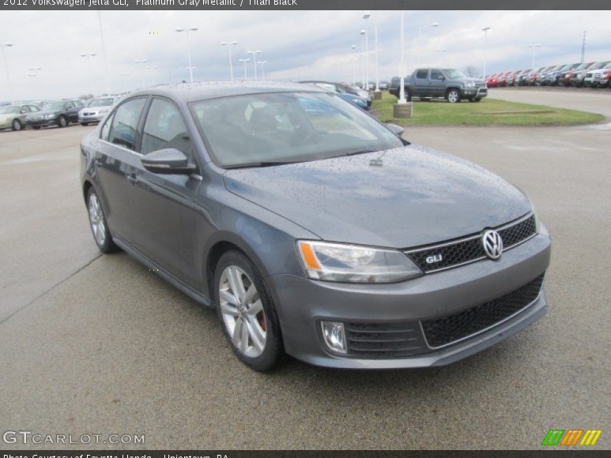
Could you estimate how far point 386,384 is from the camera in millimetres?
3028

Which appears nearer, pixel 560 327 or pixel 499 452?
pixel 499 452

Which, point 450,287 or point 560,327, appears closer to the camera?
point 450,287

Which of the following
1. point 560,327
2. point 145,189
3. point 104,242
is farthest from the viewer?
point 104,242

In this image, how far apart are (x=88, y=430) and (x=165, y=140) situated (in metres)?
2.16

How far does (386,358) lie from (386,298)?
330 millimetres

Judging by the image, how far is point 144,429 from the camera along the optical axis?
2754 millimetres

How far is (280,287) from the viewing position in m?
2.78

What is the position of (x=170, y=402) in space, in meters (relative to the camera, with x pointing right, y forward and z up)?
(-0.75, 2.98, -0.96)

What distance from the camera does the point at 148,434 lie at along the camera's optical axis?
8.91 ft

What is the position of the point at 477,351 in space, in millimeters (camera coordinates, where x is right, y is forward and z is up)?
(879, 2748, -623)

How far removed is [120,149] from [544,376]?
12.6 feet

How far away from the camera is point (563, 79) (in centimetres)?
4834

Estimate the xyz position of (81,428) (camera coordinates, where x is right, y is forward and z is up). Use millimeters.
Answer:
(-1160, 2800, -1035)

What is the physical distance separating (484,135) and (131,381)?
14.2 m

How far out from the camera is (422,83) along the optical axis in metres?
29.7

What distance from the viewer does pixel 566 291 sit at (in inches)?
163

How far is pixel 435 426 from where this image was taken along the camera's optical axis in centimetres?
265

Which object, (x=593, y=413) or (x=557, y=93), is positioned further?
(x=557, y=93)

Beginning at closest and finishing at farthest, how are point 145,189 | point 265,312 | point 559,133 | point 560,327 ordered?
point 265,312 → point 560,327 → point 145,189 → point 559,133

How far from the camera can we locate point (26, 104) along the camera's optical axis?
34702mm

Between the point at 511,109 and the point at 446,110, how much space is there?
109 inches

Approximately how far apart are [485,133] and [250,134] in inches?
540
